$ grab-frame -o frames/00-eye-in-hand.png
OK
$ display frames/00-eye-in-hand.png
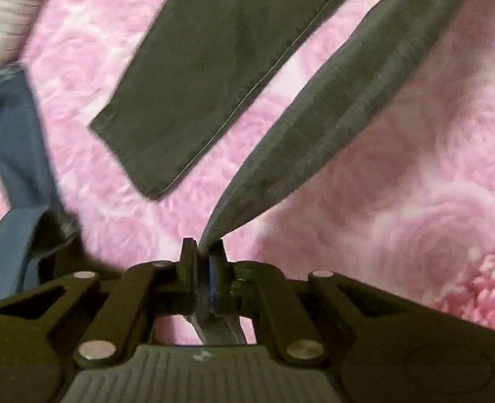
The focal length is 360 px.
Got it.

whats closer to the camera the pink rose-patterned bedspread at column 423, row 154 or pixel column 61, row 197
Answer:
pink rose-patterned bedspread at column 423, row 154
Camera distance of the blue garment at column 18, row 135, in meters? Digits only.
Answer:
0.487
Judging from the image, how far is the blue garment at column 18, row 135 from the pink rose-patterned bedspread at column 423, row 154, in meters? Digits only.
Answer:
0.582
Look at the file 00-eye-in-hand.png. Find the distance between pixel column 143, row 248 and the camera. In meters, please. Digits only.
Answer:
0.450
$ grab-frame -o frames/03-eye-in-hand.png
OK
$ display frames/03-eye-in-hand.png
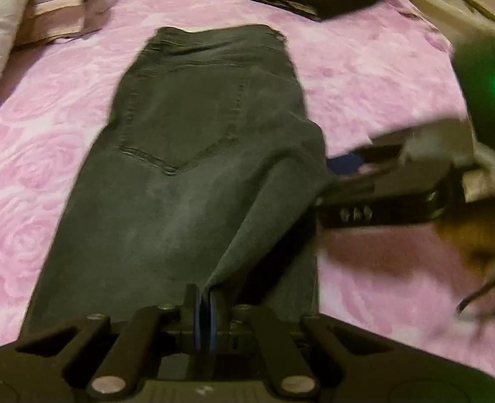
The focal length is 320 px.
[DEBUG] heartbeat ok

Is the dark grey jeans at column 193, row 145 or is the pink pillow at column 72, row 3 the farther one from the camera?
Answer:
pink pillow
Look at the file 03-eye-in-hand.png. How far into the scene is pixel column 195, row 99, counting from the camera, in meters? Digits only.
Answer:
0.317
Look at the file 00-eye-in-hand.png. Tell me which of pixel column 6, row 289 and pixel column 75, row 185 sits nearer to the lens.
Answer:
pixel column 6, row 289
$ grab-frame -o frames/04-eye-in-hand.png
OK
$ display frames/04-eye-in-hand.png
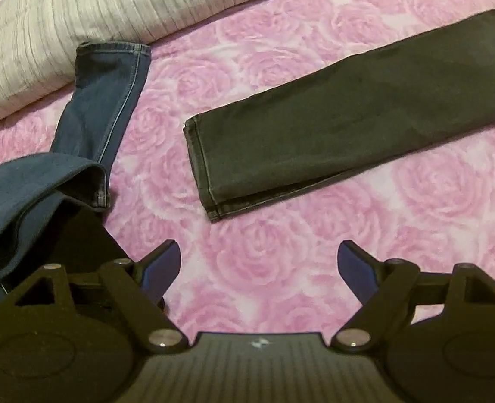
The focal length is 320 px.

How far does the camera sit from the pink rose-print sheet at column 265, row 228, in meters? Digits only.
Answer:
0.361
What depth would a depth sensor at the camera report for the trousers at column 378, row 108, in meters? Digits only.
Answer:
0.390
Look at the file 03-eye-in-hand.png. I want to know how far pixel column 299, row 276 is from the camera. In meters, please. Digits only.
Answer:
0.207
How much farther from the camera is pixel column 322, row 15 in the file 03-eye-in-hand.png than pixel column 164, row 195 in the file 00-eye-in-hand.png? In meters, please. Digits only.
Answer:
0.073
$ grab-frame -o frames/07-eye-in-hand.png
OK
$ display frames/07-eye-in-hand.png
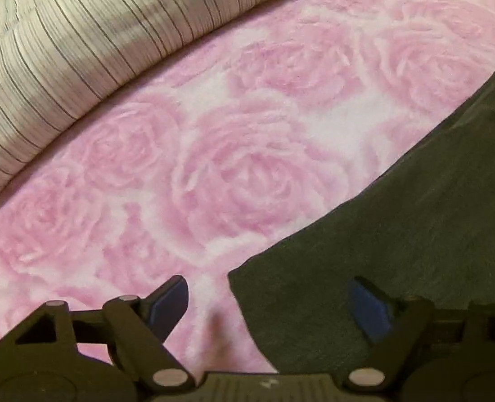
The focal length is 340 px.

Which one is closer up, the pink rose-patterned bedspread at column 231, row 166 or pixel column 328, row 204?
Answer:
pixel column 328, row 204
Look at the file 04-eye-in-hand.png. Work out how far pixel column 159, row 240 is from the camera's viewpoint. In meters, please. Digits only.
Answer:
0.376
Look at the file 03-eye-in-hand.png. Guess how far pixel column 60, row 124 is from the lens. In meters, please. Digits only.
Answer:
0.339
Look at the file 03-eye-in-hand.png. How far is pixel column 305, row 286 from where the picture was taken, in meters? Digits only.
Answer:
0.204
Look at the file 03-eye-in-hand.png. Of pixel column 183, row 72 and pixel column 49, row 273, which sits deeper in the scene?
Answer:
pixel column 183, row 72
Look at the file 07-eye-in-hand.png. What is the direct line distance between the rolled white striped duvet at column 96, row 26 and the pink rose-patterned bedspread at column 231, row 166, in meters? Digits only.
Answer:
0.180
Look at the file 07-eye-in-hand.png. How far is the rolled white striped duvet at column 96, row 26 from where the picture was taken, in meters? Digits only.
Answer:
0.241
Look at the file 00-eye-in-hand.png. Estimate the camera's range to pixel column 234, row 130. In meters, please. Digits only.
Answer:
0.384
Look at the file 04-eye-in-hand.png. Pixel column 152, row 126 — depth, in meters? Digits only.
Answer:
0.447
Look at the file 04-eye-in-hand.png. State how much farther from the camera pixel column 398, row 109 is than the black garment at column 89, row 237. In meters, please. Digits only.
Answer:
0.066
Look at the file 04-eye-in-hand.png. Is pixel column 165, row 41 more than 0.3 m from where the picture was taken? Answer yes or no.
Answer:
yes
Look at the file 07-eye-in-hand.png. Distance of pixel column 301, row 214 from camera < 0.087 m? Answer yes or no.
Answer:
no
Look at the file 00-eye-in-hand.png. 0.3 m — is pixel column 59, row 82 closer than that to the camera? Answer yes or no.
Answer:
no
